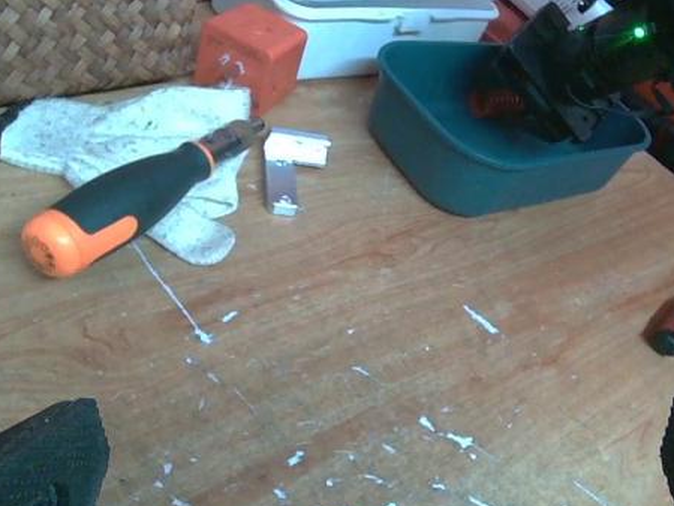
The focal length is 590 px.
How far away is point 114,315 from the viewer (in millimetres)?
303

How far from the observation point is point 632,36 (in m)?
0.357

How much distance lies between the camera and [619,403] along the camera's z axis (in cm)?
35.5

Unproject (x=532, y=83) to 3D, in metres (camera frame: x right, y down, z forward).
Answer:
(0.156, -0.135, 0.449)

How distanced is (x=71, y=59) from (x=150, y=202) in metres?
0.133

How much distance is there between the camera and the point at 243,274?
1.129ft

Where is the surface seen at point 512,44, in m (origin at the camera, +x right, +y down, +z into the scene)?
(0.137, -0.163, 0.440)

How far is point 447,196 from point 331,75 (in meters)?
0.176

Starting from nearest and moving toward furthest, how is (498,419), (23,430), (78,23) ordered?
1. (23,430)
2. (498,419)
3. (78,23)

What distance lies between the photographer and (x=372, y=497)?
10.80 inches

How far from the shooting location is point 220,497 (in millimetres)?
257

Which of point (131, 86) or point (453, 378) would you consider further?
point (131, 86)

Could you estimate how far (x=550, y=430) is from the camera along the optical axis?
327 millimetres

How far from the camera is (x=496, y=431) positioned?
317 mm

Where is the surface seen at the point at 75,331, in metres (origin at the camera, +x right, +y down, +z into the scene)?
(-0.125, 0.037, 0.292)

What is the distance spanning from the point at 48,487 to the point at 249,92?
36.4 cm

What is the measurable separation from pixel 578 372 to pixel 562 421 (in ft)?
0.144

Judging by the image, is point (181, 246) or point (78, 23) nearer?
point (181, 246)

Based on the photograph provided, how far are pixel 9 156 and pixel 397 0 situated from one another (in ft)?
1.077

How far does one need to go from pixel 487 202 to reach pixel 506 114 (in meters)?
0.156

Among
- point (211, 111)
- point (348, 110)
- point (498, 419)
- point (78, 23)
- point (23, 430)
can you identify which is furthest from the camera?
point (348, 110)

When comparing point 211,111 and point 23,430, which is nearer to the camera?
point 23,430

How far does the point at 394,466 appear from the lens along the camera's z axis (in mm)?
288
